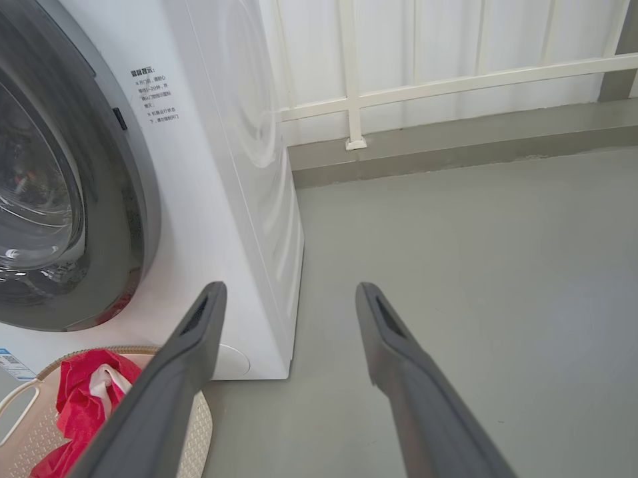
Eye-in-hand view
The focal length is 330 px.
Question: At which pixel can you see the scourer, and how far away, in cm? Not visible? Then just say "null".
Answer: null

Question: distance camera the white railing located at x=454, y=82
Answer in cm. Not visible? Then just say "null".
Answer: 116.8cm

